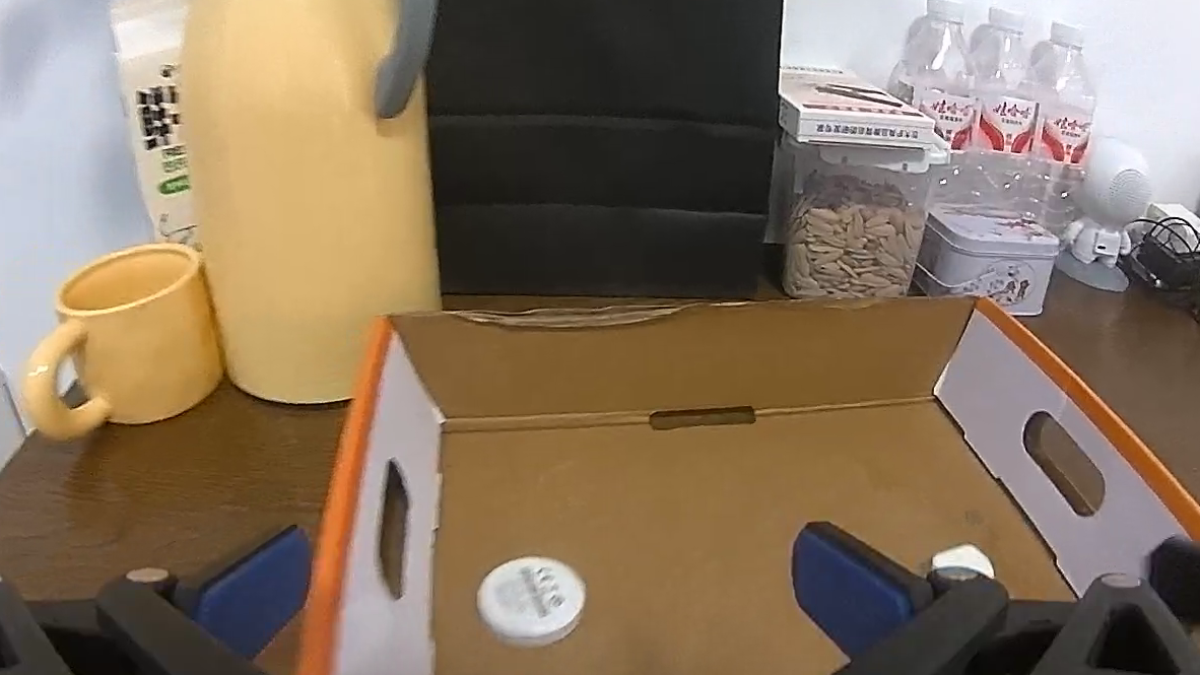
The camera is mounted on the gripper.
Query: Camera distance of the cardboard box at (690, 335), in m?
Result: 0.380 meters
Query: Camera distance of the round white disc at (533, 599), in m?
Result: 0.287 meters
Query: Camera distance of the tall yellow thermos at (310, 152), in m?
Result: 0.354 meters
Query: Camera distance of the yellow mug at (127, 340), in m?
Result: 0.374 meters
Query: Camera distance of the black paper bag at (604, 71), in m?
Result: 0.475 meters
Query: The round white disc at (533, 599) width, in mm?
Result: 43 millimeters
